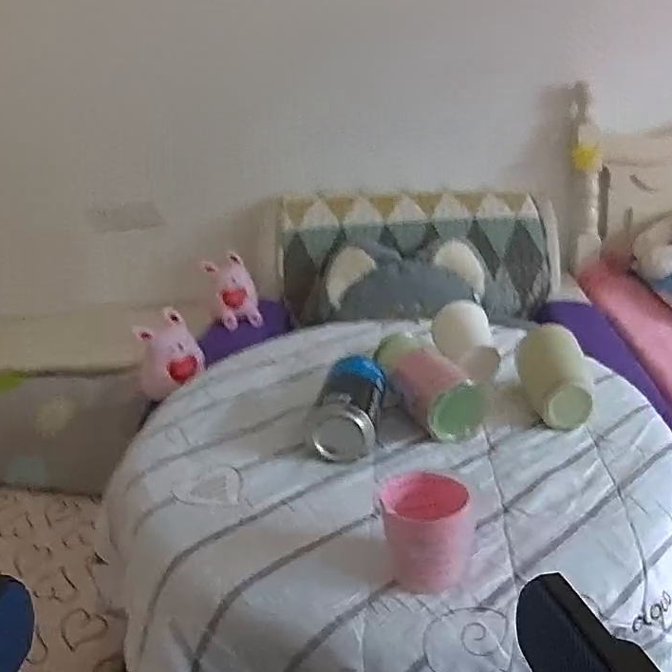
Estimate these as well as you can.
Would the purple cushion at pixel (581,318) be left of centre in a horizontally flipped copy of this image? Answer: yes
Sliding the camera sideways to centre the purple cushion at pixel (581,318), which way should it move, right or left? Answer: right
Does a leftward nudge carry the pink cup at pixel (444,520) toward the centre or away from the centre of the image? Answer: toward the centre
